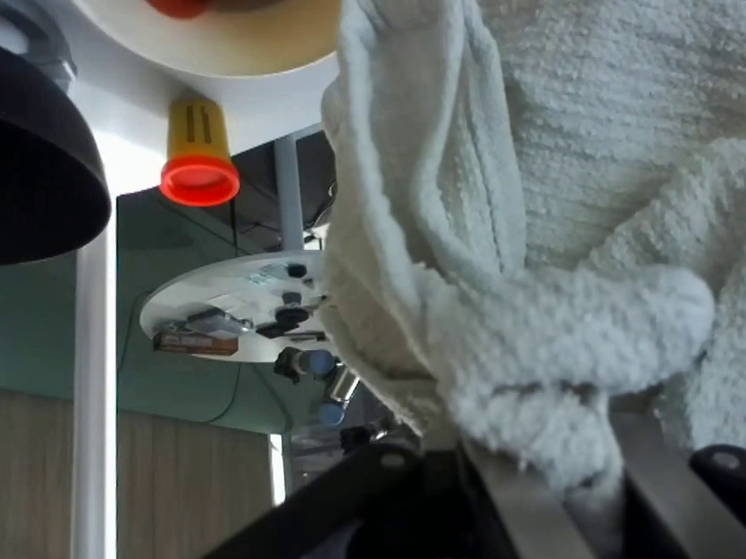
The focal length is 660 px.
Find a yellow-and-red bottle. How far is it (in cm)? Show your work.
Pixel: (201, 151)
Endpoints: (197, 206), (210, 100)
Apparent size = √((210 - 197)² + (206 - 100)²) = 107 px
True size ≈ 7.0 cm
Distance = focal length · true size / apparent size = 660 · 7.0 / 107 = 43.2 cm
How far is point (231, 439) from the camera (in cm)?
350.0
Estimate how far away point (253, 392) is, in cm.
337.8
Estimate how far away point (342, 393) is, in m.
1.612
